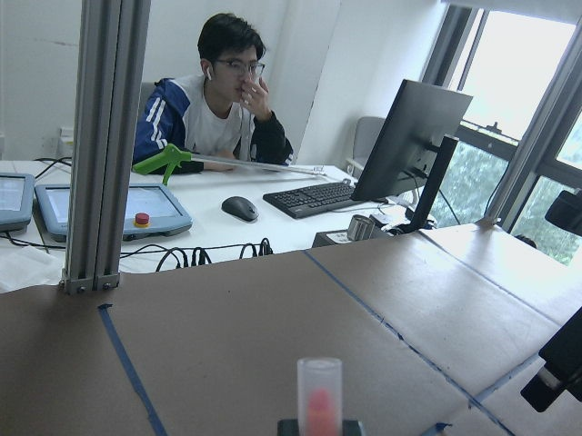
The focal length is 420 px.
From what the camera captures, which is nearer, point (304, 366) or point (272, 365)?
point (304, 366)

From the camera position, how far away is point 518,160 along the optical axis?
1.242 metres

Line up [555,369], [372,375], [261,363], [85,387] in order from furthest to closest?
1. [372,375]
2. [261,363]
3. [85,387]
4. [555,369]

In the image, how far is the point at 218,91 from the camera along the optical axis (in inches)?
53.26

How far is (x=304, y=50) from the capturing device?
236.1 cm

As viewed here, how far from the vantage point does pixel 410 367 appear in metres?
0.615

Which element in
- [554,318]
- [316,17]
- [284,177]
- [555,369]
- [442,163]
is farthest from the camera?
[316,17]

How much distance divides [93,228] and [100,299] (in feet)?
0.343

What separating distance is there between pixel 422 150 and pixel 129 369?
39.70 inches

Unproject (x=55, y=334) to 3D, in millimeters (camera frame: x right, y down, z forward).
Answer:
(-274, 133, 492)

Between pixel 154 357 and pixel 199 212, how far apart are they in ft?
2.071

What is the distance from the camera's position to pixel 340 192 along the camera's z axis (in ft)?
4.892

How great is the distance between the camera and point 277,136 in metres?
1.515

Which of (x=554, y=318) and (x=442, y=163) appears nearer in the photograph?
(x=554, y=318)

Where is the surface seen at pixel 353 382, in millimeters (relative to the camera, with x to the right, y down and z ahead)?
(81, 214, 556)

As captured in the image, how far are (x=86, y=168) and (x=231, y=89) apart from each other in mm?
912

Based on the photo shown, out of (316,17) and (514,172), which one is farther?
(316,17)

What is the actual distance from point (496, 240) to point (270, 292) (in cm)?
84.6

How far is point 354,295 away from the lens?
751mm

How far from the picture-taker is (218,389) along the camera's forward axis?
48.7 cm

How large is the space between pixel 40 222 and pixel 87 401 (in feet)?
1.798

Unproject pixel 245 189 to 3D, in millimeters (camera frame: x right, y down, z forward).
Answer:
(-143, -98, 1327)

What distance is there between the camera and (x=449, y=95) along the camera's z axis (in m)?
1.184
